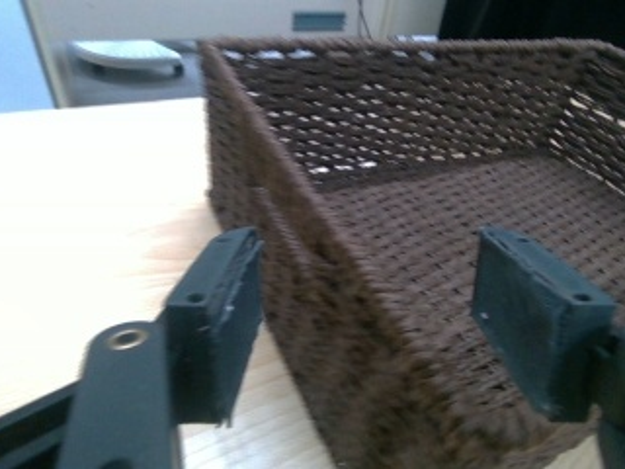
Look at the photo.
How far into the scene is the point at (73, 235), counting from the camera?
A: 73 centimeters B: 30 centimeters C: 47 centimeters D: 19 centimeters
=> B
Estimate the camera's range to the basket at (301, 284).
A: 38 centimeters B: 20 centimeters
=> B
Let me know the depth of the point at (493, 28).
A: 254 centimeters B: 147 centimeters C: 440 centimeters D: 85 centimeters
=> B
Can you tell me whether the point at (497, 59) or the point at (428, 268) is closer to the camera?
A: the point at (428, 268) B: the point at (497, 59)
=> A
